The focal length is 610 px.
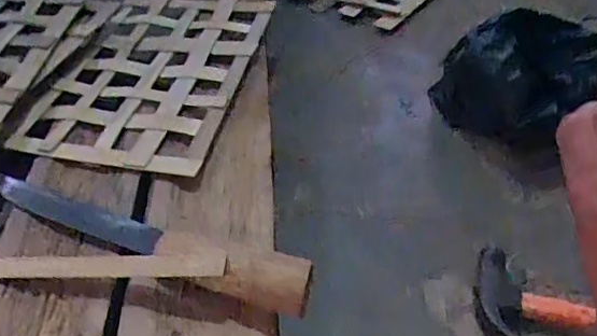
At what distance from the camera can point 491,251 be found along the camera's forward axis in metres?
0.598

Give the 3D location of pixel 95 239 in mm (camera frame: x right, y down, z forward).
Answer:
(-176, 62, 516)

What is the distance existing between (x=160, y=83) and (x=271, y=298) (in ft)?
1.050

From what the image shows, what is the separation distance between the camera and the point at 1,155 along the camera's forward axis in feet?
1.904

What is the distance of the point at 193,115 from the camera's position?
0.649 meters

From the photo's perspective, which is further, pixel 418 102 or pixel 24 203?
pixel 418 102

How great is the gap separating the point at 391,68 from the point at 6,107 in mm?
522

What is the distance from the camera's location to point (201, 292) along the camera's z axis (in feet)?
1.551

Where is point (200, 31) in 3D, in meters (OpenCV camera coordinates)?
(-0.127, -0.176, 0.776)

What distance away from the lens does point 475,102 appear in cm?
71.9

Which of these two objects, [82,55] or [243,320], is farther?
[82,55]

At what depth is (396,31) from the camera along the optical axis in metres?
0.939

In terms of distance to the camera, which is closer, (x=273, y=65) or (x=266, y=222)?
(x=266, y=222)

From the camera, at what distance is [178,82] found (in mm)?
684

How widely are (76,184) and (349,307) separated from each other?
281 millimetres

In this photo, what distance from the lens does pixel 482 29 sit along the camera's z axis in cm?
72.4

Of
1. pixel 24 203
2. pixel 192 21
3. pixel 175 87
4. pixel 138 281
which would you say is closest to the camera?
pixel 138 281

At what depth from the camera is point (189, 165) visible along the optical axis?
582 millimetres

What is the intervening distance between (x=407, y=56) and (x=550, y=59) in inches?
9.23

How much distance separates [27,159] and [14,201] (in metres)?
0.062

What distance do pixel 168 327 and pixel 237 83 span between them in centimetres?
31.0

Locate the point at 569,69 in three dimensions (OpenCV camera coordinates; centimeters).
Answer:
(31.0, -11.4, 72.1)

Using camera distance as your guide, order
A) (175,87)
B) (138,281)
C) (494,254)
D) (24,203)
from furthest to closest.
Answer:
(175,87), (494,254), (24,203), (138,281)
